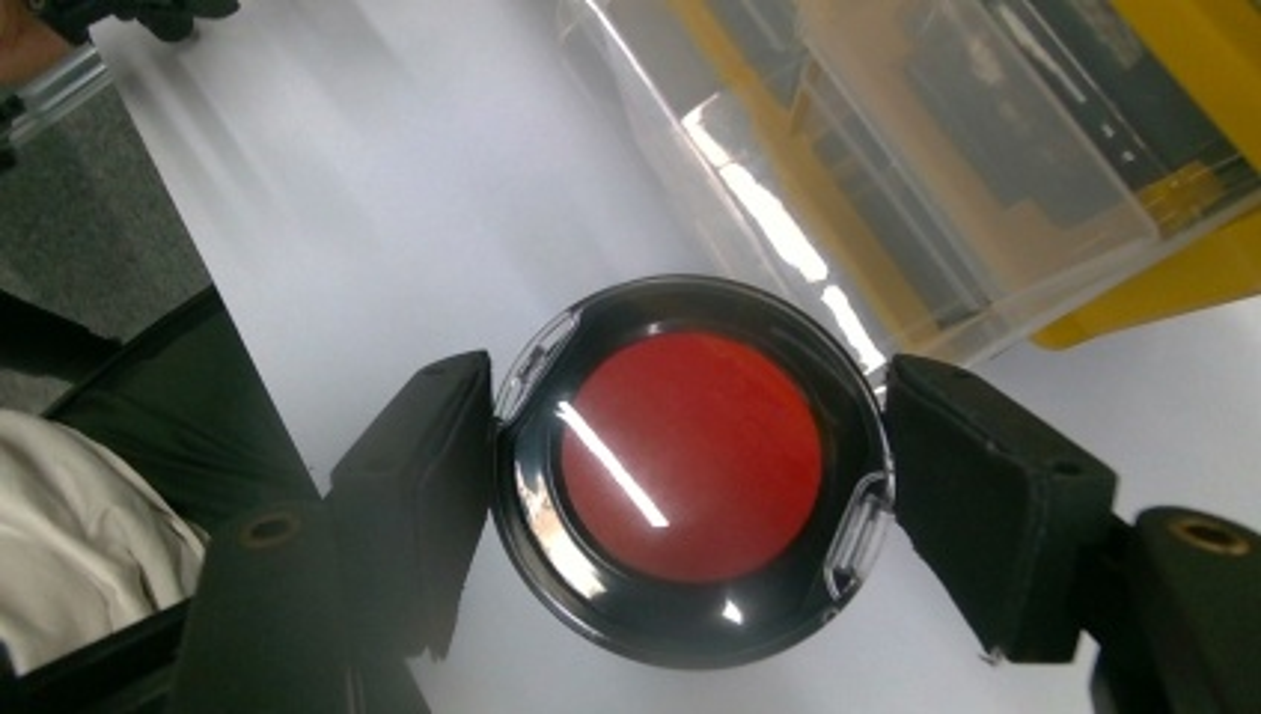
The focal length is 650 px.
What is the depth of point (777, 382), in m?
0.089
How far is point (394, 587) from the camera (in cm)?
6.8
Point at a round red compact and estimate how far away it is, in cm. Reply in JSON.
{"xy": [694, 474], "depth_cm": 8.7}
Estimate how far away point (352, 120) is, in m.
0.367
